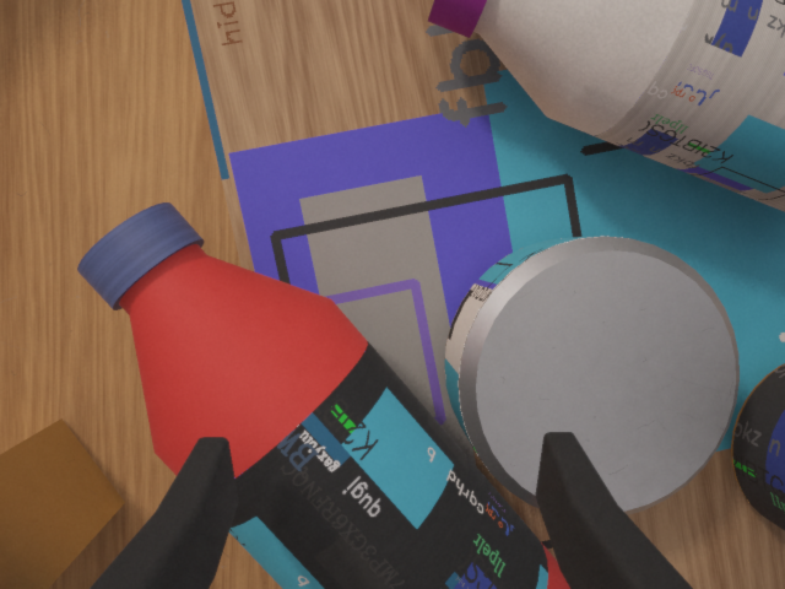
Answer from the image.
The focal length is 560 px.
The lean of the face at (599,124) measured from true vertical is 8°.
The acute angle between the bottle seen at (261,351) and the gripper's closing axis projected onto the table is 51°.
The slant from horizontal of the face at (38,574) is 90°.
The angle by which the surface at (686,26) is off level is 10°.
